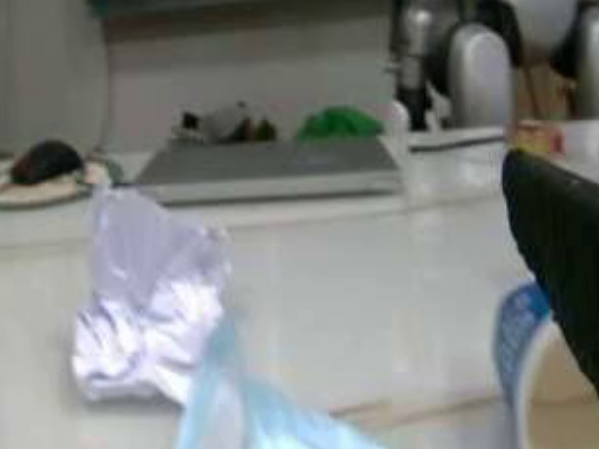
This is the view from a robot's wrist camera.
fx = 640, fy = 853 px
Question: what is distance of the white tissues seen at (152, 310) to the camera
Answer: 45.1 centimeters

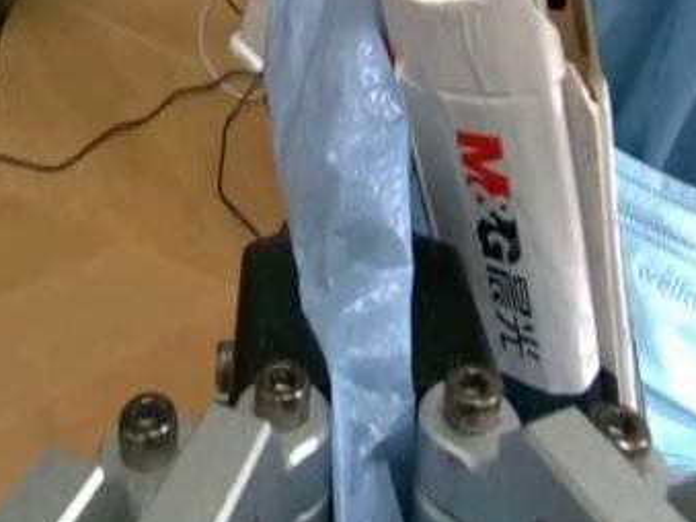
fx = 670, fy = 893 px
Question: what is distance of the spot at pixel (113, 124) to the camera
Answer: 111.7 centimeters

